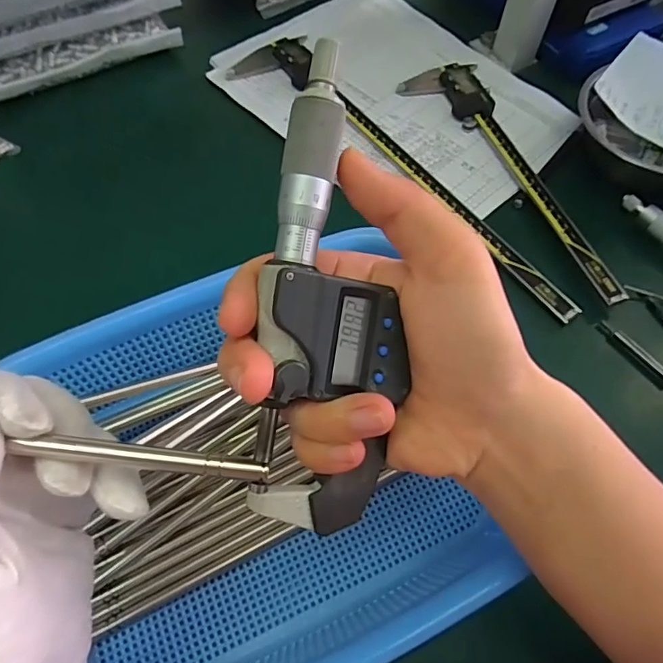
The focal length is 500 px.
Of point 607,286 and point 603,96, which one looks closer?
point 607,286

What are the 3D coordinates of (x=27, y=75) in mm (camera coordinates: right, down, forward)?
(-276, -232, 457)

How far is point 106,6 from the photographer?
45.4 centimetres

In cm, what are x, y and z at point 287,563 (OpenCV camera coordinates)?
(-2.5, 13.3, 28.6)

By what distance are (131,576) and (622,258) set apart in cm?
42.0

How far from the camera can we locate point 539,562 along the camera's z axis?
195 millimetres

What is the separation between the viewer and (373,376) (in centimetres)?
17.3

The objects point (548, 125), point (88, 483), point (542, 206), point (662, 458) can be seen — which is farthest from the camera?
point (548, 125)

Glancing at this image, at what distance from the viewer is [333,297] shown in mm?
162

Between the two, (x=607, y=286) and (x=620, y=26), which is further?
(x=620, y=26)

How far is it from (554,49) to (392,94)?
153 mm

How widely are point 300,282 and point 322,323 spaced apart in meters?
0.015

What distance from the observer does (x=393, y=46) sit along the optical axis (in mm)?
504

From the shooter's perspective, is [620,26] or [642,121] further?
[620,26]

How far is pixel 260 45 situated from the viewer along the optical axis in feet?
1.644

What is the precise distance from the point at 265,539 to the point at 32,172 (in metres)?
0.388

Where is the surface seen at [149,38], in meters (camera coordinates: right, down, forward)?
(-0.175, -0.281, 0.487)

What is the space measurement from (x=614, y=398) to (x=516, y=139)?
0.231 metres

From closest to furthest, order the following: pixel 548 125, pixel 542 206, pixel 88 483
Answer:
1. pixel 88 483
2. pixel 542 206
3. pixel 548 125

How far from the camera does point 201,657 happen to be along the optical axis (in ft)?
0.861

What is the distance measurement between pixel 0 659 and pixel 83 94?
0.496 metres

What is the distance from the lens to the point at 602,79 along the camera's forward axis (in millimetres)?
410

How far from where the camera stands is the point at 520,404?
16.8 centimetres
